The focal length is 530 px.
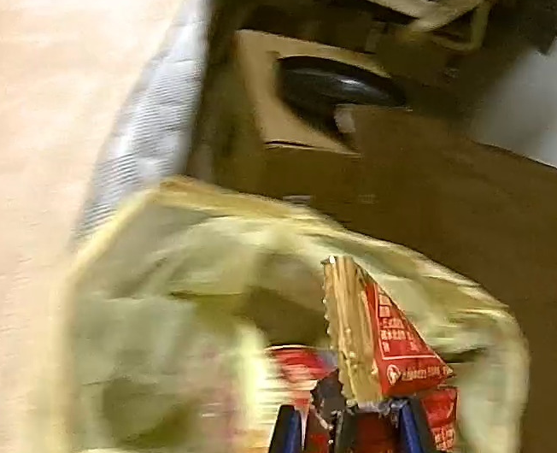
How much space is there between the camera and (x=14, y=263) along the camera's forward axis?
0.235 m

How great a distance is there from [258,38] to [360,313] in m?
1.028

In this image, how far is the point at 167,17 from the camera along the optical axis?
51.2 centimetres

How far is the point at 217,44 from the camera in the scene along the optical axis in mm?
1347

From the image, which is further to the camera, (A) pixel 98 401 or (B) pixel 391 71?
(B) pixel 391 71

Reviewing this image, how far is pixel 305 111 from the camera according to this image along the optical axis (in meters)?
0.872

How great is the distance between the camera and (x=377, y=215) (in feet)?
1.331

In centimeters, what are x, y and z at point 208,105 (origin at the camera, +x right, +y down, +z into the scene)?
(-18.4, -31.6, 133.8)

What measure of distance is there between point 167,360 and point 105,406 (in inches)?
1.97

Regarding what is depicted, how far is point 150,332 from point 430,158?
0.270 meters

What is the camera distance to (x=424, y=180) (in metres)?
0.386

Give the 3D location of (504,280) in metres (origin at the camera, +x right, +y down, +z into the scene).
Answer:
(0.147, 0.033, 0.319)

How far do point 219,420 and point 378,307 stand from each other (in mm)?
142

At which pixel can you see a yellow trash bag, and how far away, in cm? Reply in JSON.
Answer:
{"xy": [147, 297], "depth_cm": 27.0}

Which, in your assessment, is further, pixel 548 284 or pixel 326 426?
pixel 548 284

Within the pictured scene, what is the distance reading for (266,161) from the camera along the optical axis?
773 millimetres

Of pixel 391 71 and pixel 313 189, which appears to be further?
pixel 391 71

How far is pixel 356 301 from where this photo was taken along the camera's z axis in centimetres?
12.6
